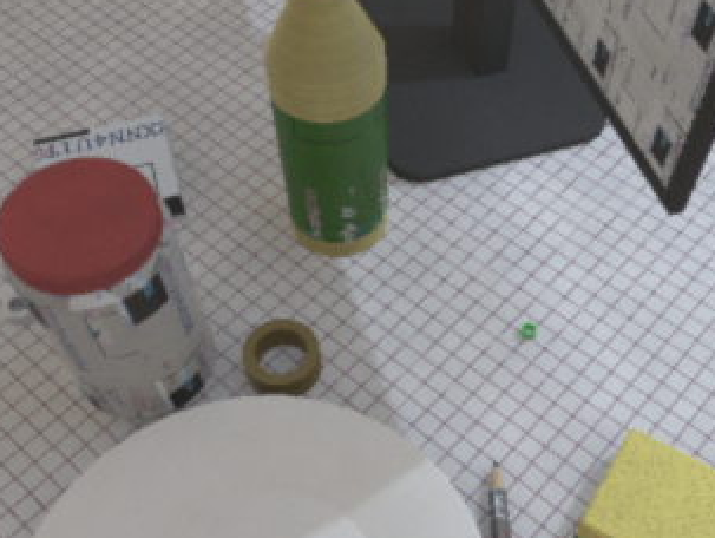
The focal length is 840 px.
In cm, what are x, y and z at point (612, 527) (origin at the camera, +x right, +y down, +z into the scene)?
(13.4, 13.5, 42.1)

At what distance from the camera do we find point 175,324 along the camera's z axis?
1.482 ft

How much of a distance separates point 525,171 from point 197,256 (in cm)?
24.0

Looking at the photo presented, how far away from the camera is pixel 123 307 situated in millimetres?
414

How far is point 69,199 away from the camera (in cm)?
42.3

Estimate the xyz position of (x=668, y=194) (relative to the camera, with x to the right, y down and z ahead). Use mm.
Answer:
(148, -35, 401)

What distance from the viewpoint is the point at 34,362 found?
53.1cm

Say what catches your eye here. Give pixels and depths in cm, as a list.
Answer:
- bottle (329,102): 46.8 cm

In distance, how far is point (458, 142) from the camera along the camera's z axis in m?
0.619

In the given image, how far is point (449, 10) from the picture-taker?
0.710 m

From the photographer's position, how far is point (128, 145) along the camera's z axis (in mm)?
606

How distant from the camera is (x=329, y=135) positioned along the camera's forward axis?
1.596 ft
